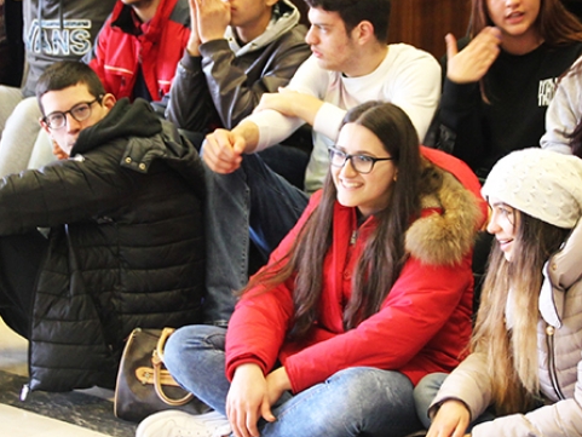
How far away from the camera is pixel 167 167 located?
3.35 meters

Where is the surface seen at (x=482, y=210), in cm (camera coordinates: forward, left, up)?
(294, -38, 2)

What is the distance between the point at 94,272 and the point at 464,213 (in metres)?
0.89

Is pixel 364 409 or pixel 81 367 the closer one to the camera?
pixel 364 409

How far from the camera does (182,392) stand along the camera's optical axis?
3129mm

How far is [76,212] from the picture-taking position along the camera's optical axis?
3.24 metres

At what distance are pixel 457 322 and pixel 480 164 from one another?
2.37ft

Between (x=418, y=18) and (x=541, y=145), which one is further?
(x=418, y=18)

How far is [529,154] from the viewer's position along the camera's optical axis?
8.54ft

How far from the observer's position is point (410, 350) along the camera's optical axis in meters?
2.85

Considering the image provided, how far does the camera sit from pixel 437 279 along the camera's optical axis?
2843 millimetres

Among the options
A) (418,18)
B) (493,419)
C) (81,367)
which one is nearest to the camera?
(493,419)

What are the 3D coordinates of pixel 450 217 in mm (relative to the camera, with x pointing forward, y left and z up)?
(2839, -306, 3)

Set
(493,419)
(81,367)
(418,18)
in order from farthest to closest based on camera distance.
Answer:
(418,18) → (81,367) → (493,419)

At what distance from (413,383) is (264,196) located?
0.73 meters

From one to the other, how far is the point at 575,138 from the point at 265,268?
756 millimetres

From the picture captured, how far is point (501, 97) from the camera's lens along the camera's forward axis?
11.5 feet

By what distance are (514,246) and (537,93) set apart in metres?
0.90

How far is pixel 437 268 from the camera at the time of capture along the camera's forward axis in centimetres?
284

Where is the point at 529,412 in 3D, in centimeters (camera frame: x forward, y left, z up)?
(272, -44, -35)

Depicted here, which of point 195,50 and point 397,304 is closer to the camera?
point 397,304

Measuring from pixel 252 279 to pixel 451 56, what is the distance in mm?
828

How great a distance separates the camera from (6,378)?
344cm
